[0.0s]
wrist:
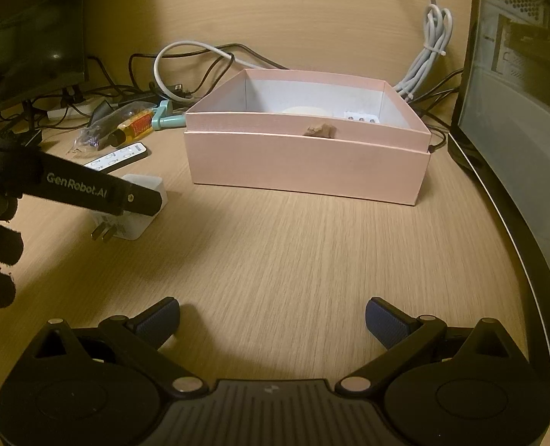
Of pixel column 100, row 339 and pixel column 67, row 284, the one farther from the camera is pixel column 67, row 284.
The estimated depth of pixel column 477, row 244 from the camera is 0.188 meters.
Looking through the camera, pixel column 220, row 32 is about 0.378 meters away.
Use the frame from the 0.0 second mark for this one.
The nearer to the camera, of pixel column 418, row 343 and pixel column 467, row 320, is pixel column 418, row 343.
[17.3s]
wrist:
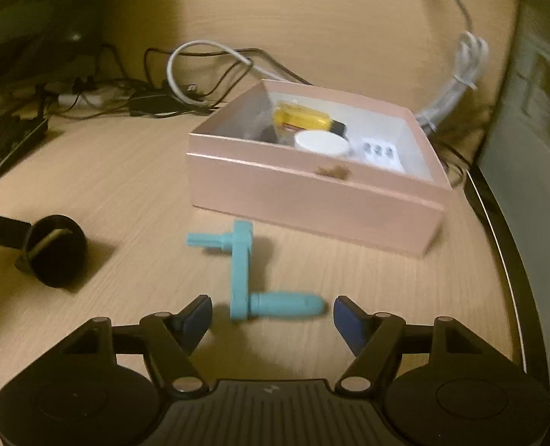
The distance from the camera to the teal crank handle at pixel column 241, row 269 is 0.163 meters.
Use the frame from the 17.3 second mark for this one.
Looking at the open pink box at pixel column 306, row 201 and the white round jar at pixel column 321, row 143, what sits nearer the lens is the open pink box.
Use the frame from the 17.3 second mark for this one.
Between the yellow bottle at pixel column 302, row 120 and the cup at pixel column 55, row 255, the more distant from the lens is the yellow bottle.
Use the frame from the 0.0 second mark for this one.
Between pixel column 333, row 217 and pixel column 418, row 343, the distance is 0.147 meters.
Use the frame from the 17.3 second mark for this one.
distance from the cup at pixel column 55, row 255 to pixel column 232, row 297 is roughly 0.140 meters
